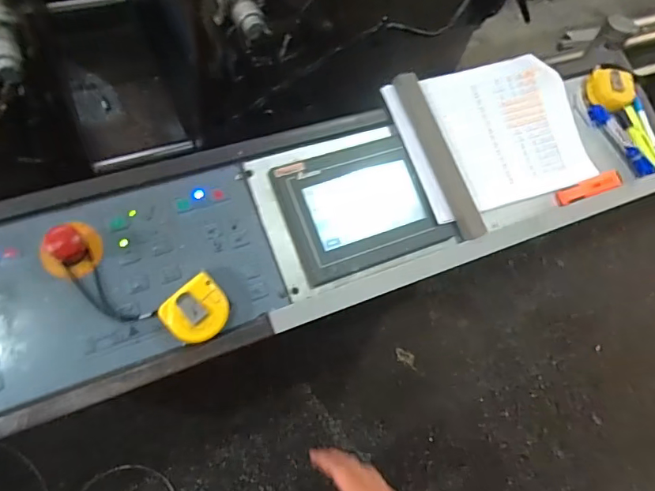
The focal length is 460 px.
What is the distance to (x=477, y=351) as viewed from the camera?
1.625 m

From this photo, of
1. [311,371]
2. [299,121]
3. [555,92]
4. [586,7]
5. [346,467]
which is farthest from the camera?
[586,7]

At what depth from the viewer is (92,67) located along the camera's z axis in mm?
1291

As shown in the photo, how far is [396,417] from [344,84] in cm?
101.2

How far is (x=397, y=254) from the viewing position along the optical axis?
61.2 cm

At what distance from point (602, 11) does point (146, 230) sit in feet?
7.229

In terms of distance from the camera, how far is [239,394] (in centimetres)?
138.7

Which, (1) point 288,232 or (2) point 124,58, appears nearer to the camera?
(1) point 288,232

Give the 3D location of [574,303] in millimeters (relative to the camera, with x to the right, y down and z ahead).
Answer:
(896, 212, 1787)

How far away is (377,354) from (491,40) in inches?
50.67

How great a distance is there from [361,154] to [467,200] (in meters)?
0.157

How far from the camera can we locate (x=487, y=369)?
5.252ft

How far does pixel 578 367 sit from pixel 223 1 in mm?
1608

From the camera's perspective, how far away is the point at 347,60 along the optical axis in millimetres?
978

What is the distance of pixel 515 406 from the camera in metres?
1.547

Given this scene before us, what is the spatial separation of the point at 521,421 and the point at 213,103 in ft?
4.362

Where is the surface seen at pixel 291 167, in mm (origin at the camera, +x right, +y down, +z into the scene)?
(-47, -100, 592)

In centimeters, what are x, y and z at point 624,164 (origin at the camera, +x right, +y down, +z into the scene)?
(46.1, -12.7, 77.2)

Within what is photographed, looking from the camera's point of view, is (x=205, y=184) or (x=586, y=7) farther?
(x=586, y=7)

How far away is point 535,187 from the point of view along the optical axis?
71.6 centimetres

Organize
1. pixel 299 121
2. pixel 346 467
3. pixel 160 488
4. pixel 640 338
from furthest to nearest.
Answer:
1. pixel 640 338
2. pixel 160 488
3. pixel 299 121
4. pixel 346 467

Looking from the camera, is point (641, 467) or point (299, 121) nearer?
point (299, 121)

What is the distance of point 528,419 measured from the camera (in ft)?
5.018
